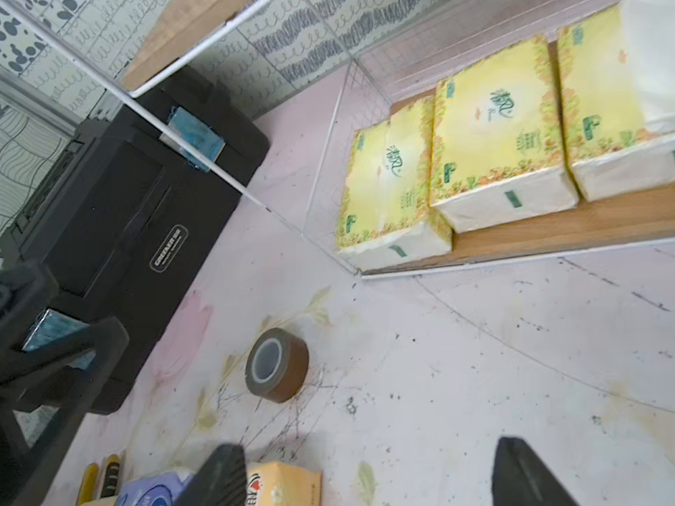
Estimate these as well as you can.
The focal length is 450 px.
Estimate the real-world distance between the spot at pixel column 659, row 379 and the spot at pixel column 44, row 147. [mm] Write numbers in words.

Nine hundred twenty-nine millimetres

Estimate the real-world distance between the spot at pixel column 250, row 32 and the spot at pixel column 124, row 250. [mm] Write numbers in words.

Three hundred thirty-four millimetres

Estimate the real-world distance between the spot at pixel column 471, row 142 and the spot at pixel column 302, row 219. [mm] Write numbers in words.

Two hundred fifty-eight millimetres

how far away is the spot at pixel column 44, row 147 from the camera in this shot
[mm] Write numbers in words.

Eight hundred eighteen millimetres

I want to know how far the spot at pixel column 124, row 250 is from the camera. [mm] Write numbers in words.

Five hundred fifty-six millimetres

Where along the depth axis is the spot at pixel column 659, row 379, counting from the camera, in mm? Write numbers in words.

Two hundred forty-seven millimetres

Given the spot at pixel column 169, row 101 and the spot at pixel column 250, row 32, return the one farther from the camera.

The spot at pixel column 250, row 32

